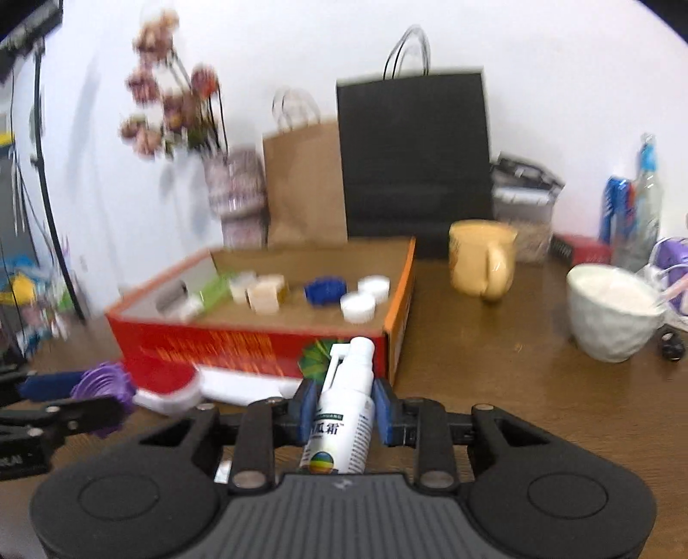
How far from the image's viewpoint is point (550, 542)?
0.109 ft

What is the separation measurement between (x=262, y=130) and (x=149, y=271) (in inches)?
29.35

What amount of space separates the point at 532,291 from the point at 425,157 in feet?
0.868

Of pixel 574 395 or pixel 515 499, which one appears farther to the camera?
pixel 574 395

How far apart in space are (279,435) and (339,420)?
35 mm

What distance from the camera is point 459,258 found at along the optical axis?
398mm

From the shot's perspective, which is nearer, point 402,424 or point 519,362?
point 402,424

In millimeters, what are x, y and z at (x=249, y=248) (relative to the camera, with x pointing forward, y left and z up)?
(475, 149, 95)

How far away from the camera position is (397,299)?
0.836 feet

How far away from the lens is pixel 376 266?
431 millimetres

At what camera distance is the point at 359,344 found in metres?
0.164

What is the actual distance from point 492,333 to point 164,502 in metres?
0.337

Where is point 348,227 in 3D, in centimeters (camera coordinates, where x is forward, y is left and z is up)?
(57.2, -0.6, 15.1)

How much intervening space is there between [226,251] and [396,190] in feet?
0.974

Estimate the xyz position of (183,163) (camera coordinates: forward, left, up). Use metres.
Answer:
(0.777, 0.470, 0.427)

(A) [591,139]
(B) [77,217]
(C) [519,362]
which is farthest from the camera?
(B) [77,217]

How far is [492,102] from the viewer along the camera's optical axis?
454mm

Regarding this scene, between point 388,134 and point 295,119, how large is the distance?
26.1cm

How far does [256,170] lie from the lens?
64.3cm

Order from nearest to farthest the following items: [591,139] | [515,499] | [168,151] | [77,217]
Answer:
[515,499] → [591,139] → [168,151] → [77,217]

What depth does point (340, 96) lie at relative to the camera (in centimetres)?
46.4

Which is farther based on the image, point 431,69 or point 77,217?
point 77,217

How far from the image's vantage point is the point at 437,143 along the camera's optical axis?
17.43 inches
